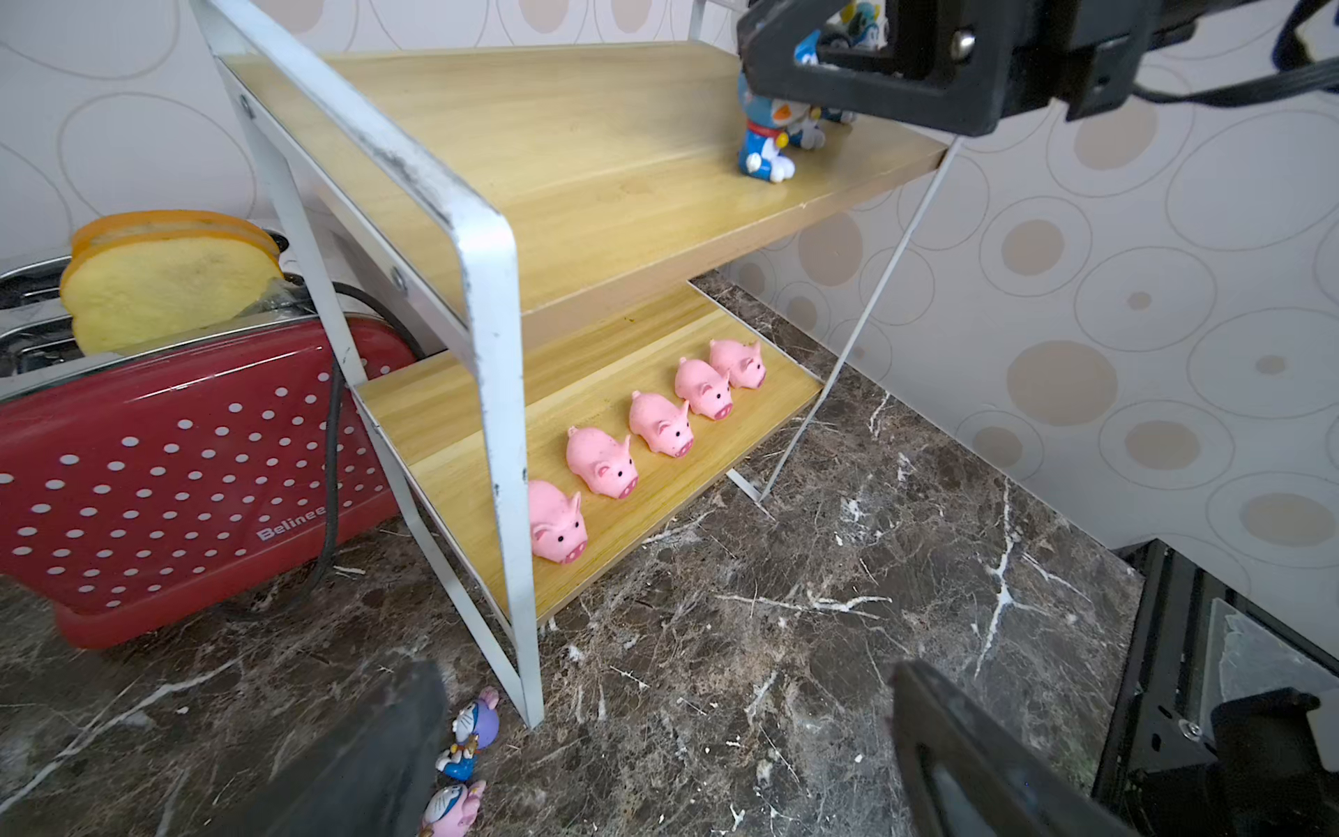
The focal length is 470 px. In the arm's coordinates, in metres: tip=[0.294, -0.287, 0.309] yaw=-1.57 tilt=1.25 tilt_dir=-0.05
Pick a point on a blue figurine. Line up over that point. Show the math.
Blue figurine: at (783, 123)
Going straight down, the gripper lands at: (592, 836)
Error right in the image ≈ 0.036 m
Error up in the image ≈ 0.167 m
Image right, in the arm's axes = (cos(yaw), sin(yaw)) = (cos(-1.57), sin(-1.57)) = (0.001, -1.000)
Image up, in the arm's axes = (-sin(yaw), cos(yaw)) = (1.000, 0.001)
Move = error right * image right + error up * image up = 0.036 * (0.001, -1.000) + 0.167 * (1.000, 0.001) = (0.167, -0.036) m
New position = tip + move = (0.294, -0.287) + (0.167, -0.036) = (0.461, -0.323) m
Length of the move = sqrt(0.167^2 + (-0.036)^2) = 0.171 m
Lined up before moving (within 0.02 m)? 0.171 >= 0.02, so no
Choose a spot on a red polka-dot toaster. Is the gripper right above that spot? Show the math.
Red polka-dot toaster: at (164, 455)
Going straight down, the gripper lands at: (592, 836)
Error right in the image ≈ -0.273 m
Error up in the image ≈ 0.147 m
Image right, in the arm's axes = (cos(yaw), sin(yaw)) = (cos(-1.57), sin(-1.57)) = (0.001, -1.000)
Image up, in the arm's axes = (-sin(yaw), cos(yaw)) = (1.000, 0.001)
Move = error right * image right + error up * image up = -0.273 * (0.001, -1.000) + 0.147 * (1.000, 0.001) = (0.147, 0.273) m
New position = tip + move = (0.294, -0.287) + (0.147, 0.273) = (0.441, -0.014) m
Length of the move = sqrt(0.147^2 + 0.273^2) = 0.310 m
Lined up (within 0.02 m)? 0.310 >= 0.02, so no
